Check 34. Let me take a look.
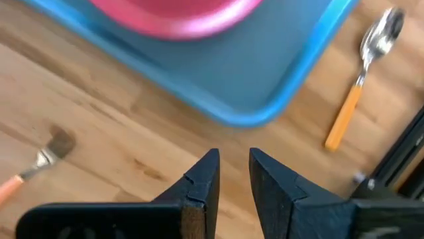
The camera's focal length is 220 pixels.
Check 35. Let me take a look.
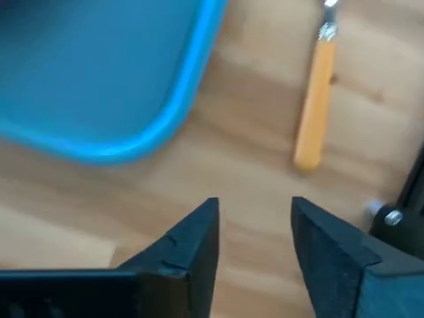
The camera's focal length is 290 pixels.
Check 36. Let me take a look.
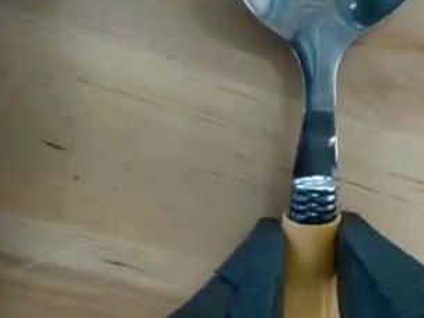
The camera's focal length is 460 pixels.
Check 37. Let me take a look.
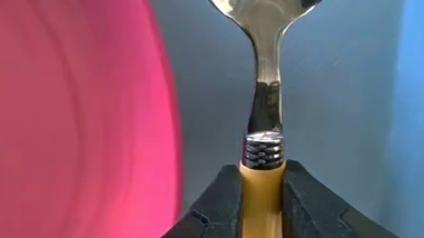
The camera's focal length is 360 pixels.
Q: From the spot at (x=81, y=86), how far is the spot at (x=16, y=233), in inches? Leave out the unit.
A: 2.7
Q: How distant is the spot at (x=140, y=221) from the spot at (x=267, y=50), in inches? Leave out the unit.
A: 2.9
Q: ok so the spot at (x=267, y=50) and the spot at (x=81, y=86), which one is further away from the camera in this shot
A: spot at (x=81, y=86)
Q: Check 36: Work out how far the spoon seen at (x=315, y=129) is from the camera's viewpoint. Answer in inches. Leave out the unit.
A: 3.5
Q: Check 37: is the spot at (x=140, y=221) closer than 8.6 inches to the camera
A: Yes.
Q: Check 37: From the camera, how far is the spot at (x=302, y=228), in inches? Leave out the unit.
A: 2.8
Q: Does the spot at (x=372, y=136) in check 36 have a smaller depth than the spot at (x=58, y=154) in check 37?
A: Yes.
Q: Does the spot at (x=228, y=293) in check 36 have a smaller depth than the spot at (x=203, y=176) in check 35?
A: Yes.
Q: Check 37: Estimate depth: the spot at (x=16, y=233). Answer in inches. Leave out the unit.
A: 5.7
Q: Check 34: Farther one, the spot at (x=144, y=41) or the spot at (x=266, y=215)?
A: spot at (x=144, y=41)
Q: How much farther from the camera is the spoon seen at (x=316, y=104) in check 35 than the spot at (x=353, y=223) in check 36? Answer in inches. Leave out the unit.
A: 4.6
